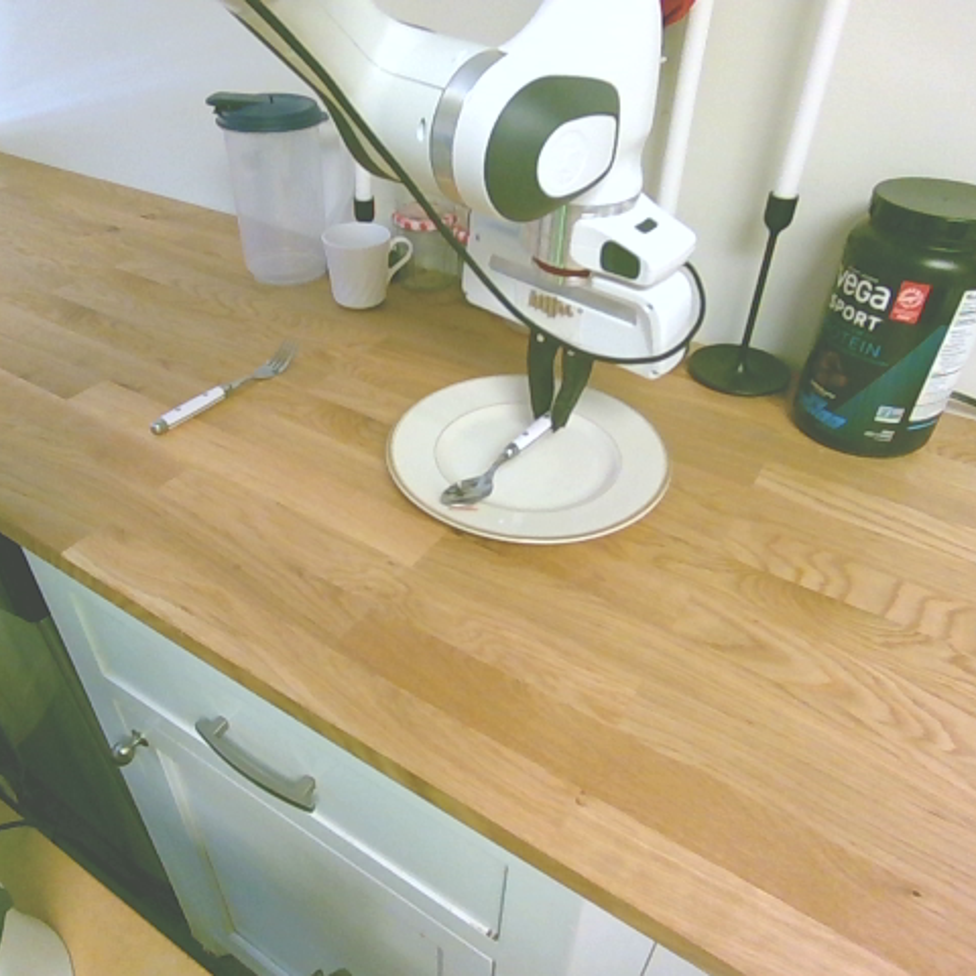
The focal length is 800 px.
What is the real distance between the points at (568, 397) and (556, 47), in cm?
28.7
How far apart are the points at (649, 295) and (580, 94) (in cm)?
15.2
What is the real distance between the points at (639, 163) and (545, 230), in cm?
7.6
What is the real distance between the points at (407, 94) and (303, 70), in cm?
6.4
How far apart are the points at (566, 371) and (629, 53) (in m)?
0.247
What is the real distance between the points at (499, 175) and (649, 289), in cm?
15.7
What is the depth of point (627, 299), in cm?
58.5
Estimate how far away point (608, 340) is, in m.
0.617
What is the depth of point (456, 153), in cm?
47.6
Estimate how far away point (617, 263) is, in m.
0.560
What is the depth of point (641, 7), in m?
0.482
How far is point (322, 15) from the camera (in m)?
0.454
